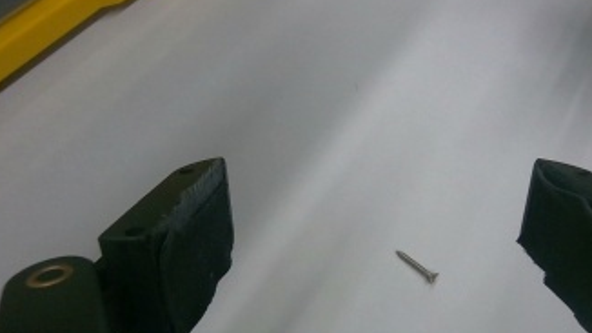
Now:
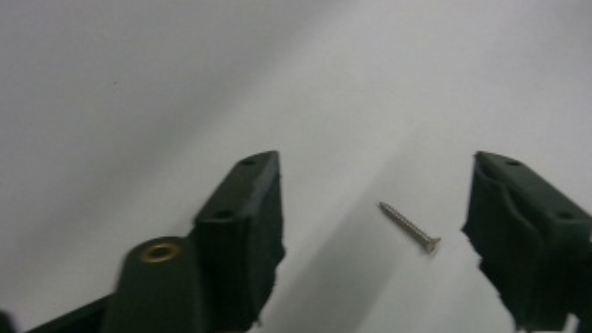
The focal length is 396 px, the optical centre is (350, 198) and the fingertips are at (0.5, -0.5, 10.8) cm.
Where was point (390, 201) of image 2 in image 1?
[403, 249]
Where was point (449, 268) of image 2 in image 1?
[450, 298]
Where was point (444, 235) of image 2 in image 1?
[440, 271]
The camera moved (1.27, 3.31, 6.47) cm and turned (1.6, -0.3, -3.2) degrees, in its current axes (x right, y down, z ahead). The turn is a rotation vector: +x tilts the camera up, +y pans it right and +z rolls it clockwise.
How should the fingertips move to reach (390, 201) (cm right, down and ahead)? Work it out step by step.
Match in image 1: (403, 249)
Lens distortion: small
Corrected for the turn = (403, 249) rotated by (-1.6, 0.3, 3.2) degrees = (402, 263)
Disparity in y = 263 - 201 = 62 px
Pixels from centre = 263 - 198 = 65 px
Depth = (focal length * move down - pixels from centre * move ahead) / disparity = (396 * 3.31 - 65 * 6.47) / 62 = (1310.76 - 420.55) / 62 = 890.21 / 62 = 14.4 cm
Right of the camera = (x - centre x) * depth / focal length = (390 - 350) * 14.4 / 396 = 1.5 cm
Down from the camera = (y - centre y) * depth / focal length = (201 - 198) * 14.4 / 396 = 0.1 cm
From the fingertips = (right, down, depth) - fingertips = (1.5, 0.1, 14.4) - (0.5, -0.5, 10.8) = (1.0, 0.6, 3.6) cm
Between the fingers? no
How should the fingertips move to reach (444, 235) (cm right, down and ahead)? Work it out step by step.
Match in image 1: (440, 271)
Lens distortion: small
Corrected for the turn = (440, 271) rotated by (-1.6, 0.3, 3.2) degrees = (438, 288)
Disparity in y = 288 - 235 = 53 px
Pixels from centre = 288 - 198 = 90 px
Depth = (focal length * move down - pixels from centre * move ahead) / disparity = (396 * 3.31 - 90 * 6.47) / 53 = (1310.76 - 582.3) / 53 = 728.46 / 53 = 13.7 cm
Right of the camera = (x - centre x) * depth / focal length = (444 - 350) * 13.7 / 396 = 3.3 cm
Down from the camera = (y - centre y) * depth / focal length = (235 - 198) * 13.7 / 396 = 1.3 cm
From the fingertips = (right, down, depth) - fingertips = (3.3, 1.3, 13.7) - (0.5, -0.5, 10.8) = (2.8, 1.8, 2.9) cm
Between the fingers? no
